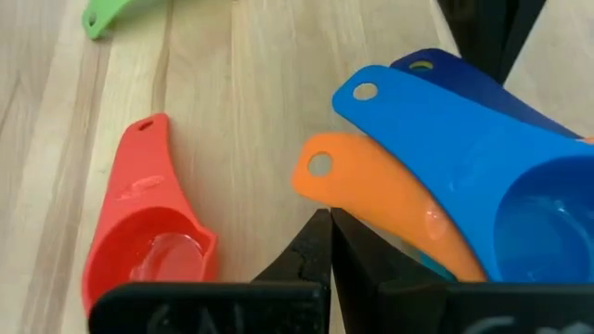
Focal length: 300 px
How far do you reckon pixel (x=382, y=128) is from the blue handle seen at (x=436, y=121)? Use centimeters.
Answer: 1.7 centimetres
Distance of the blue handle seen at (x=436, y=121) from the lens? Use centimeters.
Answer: 10.0 centimetres
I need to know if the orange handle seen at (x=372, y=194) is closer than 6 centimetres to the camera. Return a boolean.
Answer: false
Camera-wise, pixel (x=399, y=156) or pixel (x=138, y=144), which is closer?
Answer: pixel (x=399, y=156)
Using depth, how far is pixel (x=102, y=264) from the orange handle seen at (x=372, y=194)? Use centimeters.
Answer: 13.0 centimetres
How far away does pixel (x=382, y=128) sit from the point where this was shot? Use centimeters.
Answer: 10.4 centimetres
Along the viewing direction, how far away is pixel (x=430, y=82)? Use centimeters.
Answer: 10.9 centimetres
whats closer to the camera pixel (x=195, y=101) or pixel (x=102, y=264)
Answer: pixel (x=102, y=264)
